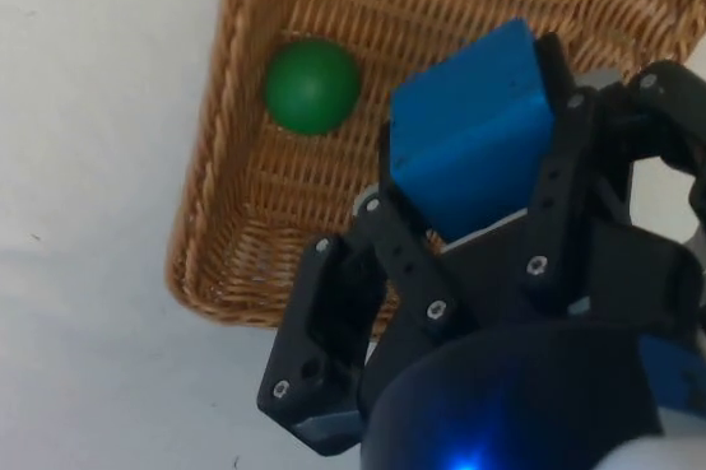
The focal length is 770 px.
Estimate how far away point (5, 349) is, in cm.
49.6
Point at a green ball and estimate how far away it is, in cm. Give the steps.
Position in the image: (312, 78)
Edges: (265, 87), (360, 87)
Apparent size = 360 - 265 = 95 px
Actual size ≈ 4.1 cm
Depth = focal length × actual size / apparent size = 770 × 4.1 / 95 = 33.2 cm
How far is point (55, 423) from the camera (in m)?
0.55
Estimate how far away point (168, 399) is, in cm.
54.0
